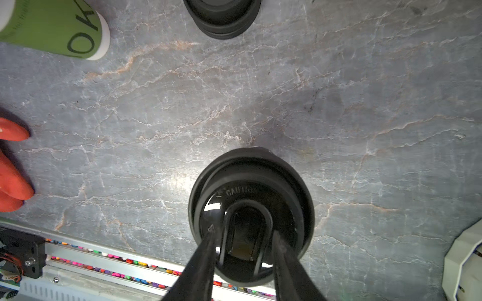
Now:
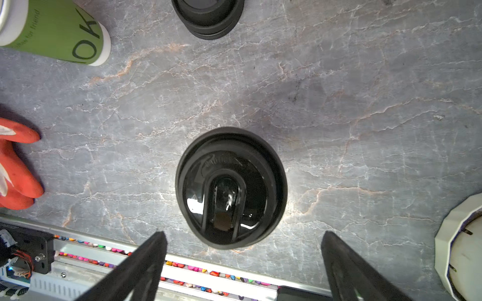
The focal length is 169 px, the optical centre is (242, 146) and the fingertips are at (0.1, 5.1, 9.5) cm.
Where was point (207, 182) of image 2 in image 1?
[228, 213]
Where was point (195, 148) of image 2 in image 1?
[212, 170]
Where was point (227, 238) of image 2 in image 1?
[247, 273]
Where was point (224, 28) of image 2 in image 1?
[238, 28]
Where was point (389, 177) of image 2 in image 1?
[403, 195]
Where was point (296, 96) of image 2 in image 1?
[313, 106]
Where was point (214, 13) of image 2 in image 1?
[229, 12]
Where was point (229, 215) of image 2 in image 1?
[250, 247]
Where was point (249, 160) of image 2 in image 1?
[277, 191]
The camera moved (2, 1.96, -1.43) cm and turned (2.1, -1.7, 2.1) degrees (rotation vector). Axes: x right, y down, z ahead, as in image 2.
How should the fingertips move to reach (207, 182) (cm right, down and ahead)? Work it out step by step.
Match in image 1: (228, 213)
Lens distortion: small
Without the rotation = (228, 213) rotated by (-2.1, 1.7, -2.1) degrees = (235, 221)
Disparity in y = 221 − 182 = 39 px
Pixels from centre = 221 − 146 = 75 px
Depth = (focal length × move down − pixels from centre × move ahead) / disparity = (169 × 1.96 − 75 × (-1.43)) / 39 = (331.24 − (-107.25)) / 39 = 438.49 / 39 = 11.2 cm
Right of the camera = (x − centre x) × depth / focal length = (207 − 242) × 11.2 / 169 = -2.3 cm
Down from the camera = (y − centre y) × depth / focal length = (182 − 146) × 11.2 / 169 = 2.4 cm
Offset = (right, down, depth) − fingertips = (-2.3, 2.4, 11.2) − (0.1, 5.1, 9.5) = (-2.4, -2.7, 1.7) cm
Would the fingertips close on that exact spot? no
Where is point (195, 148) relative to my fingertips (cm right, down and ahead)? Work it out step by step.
Match in image 1: (212, 170)
Lens distortion: small
Without the rotation = (212, 170) rotated by (-2.1, 1.7, -2.1) degrees = (218, 177)
Disparity in y = 177 − 148 = 29 px
Pixels from centre = 177 − 146 = 31 px
Depth = (focal length × move down − pixels from centre × move ahead) / disparity = (169 × 1.96 − 31 × (-1.43)) / 29 = (331.24 − (-44.33)) / 29 = 375.57 / 29 = 13.0 cm
Right of the camera = (x − centre x) × depth / focal length = (195 − 242) × 13.0 / 169 = -3.6 cm
Down from the camera = (y − centre y) × depth / focal length = (148 − 146) × 13.0 / 169 = 0.2 cm
Offset = (right, down, depth) − fingertips = (-3.6, 0.2, 13.0) − (0.1, 5.1, 9.5) = (-3.7, -4.9, 3.5) cm
Would the fingertips close on that exact spot? no
